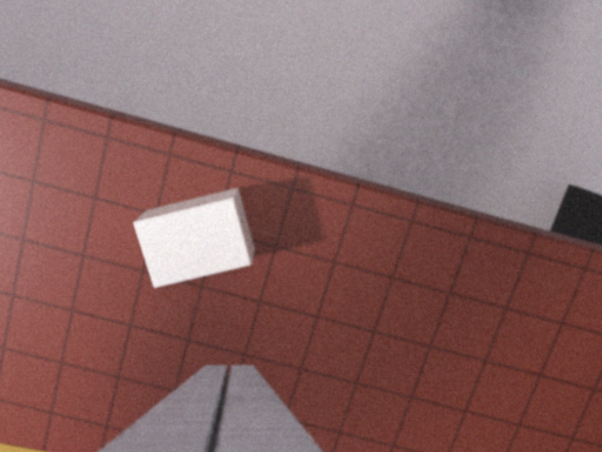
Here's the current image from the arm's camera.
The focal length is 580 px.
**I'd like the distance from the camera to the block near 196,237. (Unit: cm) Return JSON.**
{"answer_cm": 30.8}

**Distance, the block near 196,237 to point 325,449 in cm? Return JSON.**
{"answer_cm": 17.2}

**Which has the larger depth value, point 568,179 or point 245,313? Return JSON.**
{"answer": "point 568,179"}

